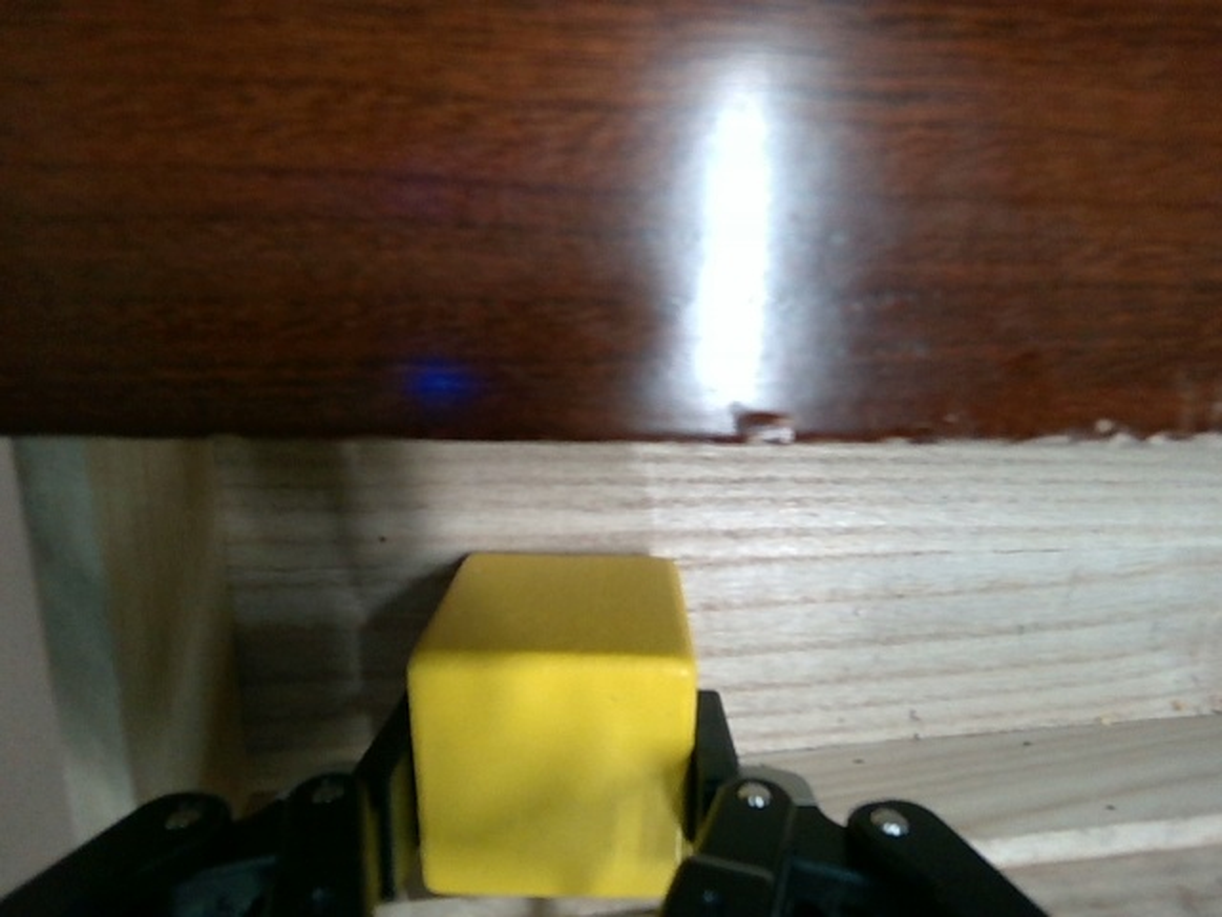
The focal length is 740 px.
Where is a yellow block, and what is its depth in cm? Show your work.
Pixel: (554, 663)
Edges: (410, 723), (693, 727)
Apparent size = √((693 − 410)² + (727 − 723)²) = 283 px
Real size ≈ 4.9 cm
Distance from the camera = focal length × real size / apparent size = 740 × 4.9 / 283 = 12.8 cm
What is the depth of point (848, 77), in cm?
8.0
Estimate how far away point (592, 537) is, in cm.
17.6
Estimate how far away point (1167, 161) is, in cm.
8.8
